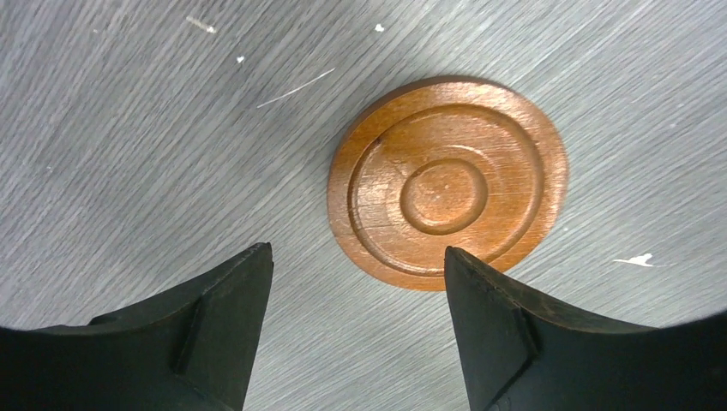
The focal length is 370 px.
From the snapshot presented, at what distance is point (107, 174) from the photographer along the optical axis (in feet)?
0.557

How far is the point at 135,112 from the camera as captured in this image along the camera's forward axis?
0.510ft

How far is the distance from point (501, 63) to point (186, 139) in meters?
0.137

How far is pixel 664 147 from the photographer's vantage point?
17.0cm

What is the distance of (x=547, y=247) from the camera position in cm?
19.9

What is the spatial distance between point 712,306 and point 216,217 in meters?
0.297

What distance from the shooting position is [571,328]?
0.210 ft

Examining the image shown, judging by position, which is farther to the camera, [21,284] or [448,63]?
[21,284]

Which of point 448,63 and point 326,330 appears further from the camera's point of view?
point 326,330

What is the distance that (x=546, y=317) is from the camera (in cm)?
7.5

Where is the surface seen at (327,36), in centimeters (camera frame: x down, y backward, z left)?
(-6.6, -14.2, 1.4)

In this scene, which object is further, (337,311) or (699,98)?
(337,311)

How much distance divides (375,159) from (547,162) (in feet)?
0.251

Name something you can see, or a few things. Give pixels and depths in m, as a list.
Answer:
- glossy brown wood coaster (447, 181): 0.170 m

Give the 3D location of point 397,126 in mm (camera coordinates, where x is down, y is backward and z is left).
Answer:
(-34, -152, -14)

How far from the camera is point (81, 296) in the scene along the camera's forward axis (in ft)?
0.687

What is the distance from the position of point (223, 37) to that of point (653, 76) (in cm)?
17.6

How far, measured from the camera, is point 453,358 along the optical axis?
0.808 feet
